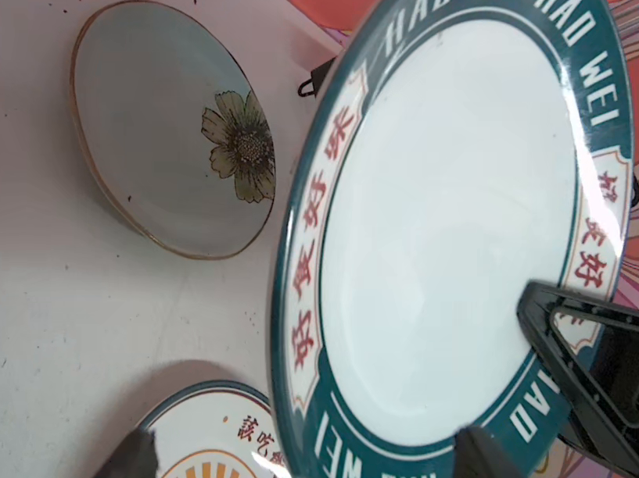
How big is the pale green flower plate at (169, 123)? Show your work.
True span ~ 19.7 cm
Edges: (109, 6), (234, 255)
Span in the image = sqrt((234 - 109)**2 + (255 - 6)**2) = 279 px
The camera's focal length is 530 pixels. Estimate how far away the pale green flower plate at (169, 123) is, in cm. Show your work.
Depth = focal length * true span / span in the image = 530 * 19.7 / 279 = 37.4 cm
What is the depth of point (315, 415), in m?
0.139
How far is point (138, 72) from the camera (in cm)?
40.6
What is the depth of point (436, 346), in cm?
19.4
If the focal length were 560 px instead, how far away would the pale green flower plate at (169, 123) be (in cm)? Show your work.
Depth = focal length * true span / span in the image = 560 * 19.7 / 279 = 39.5 cm
